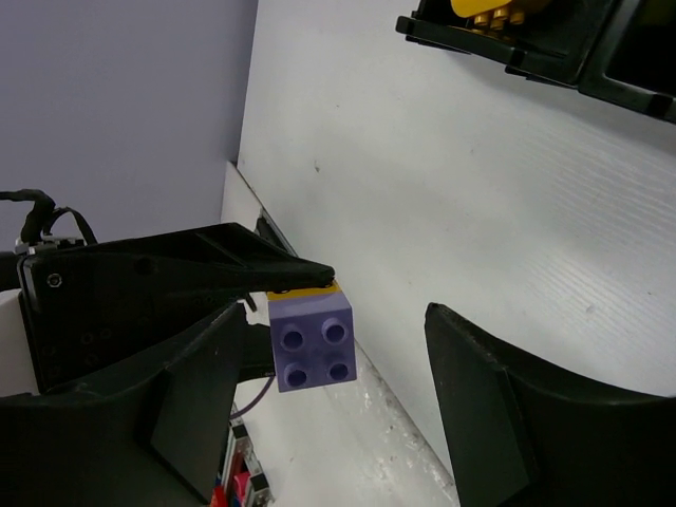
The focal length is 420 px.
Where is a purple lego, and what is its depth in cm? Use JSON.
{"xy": [311, 326], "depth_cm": 15.6}
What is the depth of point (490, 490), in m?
0.085
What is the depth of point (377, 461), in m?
0.479
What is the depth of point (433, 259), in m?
0.374
